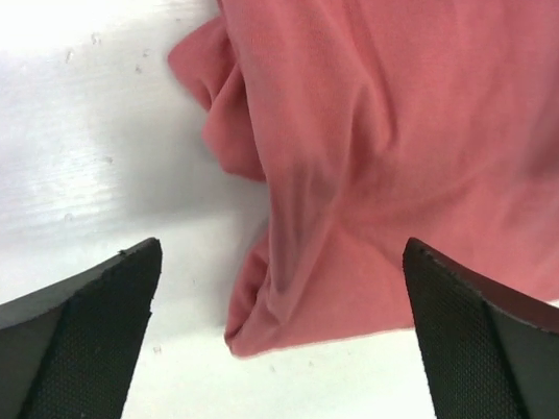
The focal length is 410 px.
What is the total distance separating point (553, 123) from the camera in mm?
191

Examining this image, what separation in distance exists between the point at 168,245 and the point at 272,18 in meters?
0.117

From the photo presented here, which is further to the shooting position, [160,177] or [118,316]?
[160,177]

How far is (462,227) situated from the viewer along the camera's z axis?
0.202 metres

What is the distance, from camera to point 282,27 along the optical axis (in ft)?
0.447

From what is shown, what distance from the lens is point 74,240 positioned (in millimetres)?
190

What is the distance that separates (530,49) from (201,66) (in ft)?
0.480

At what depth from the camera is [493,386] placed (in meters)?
0.080

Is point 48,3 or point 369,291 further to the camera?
point 369,291

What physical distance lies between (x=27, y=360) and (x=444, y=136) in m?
0.166

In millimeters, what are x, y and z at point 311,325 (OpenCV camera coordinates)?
(16, 58, 202)

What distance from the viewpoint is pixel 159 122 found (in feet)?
0.585

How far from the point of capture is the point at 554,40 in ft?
0.578

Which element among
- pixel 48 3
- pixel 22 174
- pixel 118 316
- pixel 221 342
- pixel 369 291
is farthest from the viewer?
pixel 221 342

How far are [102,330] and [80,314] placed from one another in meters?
0.012

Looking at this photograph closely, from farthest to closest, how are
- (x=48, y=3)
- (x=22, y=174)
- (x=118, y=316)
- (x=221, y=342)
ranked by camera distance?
(x=221, y=342), (x=22, y=174), (x=48, y=3), (x=118, y=316)

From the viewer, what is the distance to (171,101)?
6.93 inches

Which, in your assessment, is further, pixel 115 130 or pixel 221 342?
pixel 221 342

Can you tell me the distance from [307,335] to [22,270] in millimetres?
137

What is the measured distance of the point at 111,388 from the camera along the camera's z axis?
0.108 m

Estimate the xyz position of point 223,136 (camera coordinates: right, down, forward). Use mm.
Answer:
(-22, -29, 163)

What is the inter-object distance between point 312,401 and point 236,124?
19.2cm

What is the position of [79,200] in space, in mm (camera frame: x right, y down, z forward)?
(-89, -4, 184)
